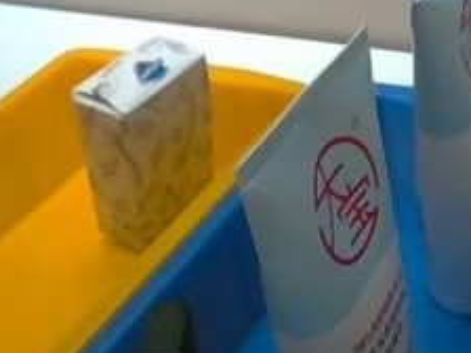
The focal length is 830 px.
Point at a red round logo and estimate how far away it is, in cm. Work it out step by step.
Position in the image: (345, 181)
Endpoints: (346, 135), (346, 263)
Apparent span = 263 - 135 = 128 px
Real span ~ 3.6 cm
Depth = focal length * real span / apparent span = 830 * 3.6 / 128 = 23.3 cm
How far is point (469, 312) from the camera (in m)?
0.369
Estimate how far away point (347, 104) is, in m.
0.226
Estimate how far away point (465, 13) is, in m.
0.282
